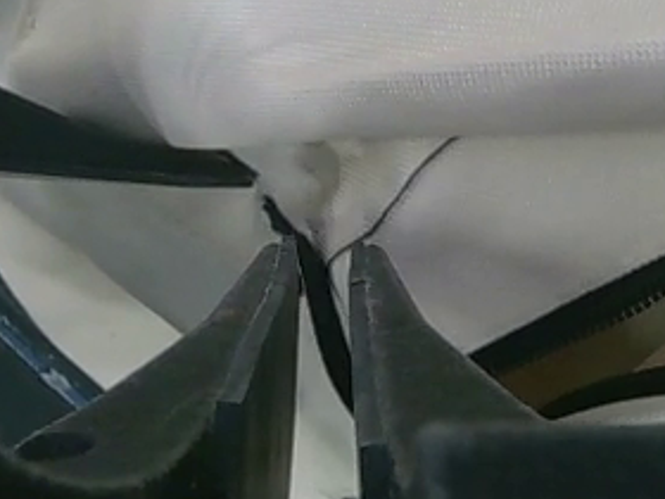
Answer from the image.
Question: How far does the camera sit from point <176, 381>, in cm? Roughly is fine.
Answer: 9 centimeters

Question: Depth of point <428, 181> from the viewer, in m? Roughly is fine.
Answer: 0.17 meters

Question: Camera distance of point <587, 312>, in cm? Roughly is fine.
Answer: 16 centimeters

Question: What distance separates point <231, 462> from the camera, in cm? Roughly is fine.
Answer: 9 centimeters

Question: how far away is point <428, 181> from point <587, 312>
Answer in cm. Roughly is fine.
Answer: 4 centimeters

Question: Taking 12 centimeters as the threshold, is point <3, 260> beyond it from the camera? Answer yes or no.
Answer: yes

